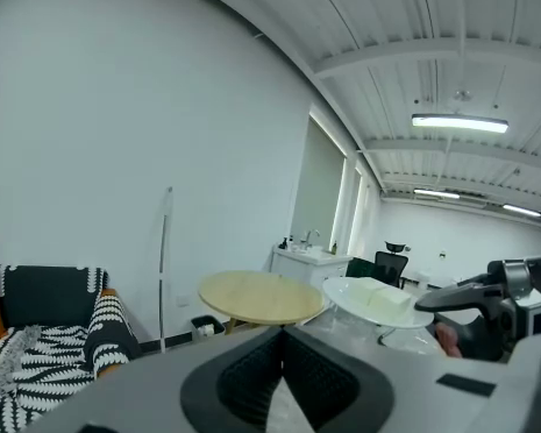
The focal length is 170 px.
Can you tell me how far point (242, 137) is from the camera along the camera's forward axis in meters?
1.37

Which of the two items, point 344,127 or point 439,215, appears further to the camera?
point 439,215

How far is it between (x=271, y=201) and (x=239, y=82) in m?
1.07

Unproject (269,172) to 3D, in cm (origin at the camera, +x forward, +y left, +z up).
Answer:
(160.3, 1.2, 39.9)

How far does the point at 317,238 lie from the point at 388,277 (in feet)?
4.06

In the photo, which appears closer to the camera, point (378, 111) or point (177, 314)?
point (177, 314)

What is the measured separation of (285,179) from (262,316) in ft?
4.73

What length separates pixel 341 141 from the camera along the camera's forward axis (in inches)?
104.68

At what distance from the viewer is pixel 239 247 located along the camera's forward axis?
1427 millimetres

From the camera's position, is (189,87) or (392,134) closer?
(189,87)

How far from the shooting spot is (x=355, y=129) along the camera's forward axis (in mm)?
2551

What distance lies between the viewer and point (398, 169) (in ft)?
12.07

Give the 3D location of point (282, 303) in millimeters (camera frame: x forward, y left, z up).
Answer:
(645, -44, -345)

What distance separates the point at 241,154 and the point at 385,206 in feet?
16.42

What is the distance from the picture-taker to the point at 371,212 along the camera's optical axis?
4.32m

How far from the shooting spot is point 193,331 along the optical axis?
107.5 cm

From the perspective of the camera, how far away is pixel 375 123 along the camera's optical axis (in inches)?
97.74

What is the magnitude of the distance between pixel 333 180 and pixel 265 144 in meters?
1.66

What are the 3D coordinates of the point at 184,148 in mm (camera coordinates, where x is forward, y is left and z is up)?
(1071, 554, 448)

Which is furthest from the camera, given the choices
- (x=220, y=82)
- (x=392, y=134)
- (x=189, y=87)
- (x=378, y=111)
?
(x=392, y=134)

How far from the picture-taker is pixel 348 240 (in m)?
3.51

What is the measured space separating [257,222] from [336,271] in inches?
40.88

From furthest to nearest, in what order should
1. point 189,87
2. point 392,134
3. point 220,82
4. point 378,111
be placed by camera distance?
point 392,134 → point 378,111 → point 220,82 → point 189,87
